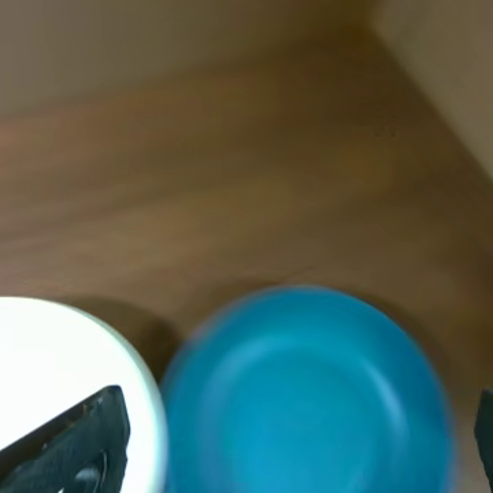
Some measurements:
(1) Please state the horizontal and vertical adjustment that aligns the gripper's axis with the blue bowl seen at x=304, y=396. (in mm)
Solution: left: 8, down: 183
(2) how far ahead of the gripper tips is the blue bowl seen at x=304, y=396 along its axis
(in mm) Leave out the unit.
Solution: 197
